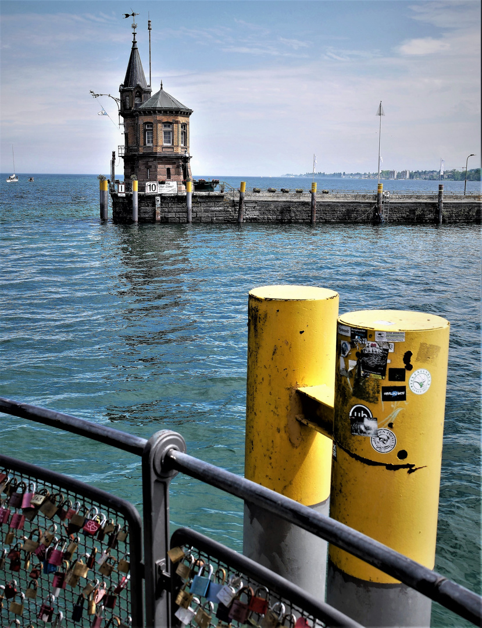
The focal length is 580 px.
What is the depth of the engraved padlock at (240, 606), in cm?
155.5
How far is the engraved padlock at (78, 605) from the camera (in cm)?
197.2
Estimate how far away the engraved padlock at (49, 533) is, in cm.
195.6
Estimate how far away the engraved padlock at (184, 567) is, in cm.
166.3
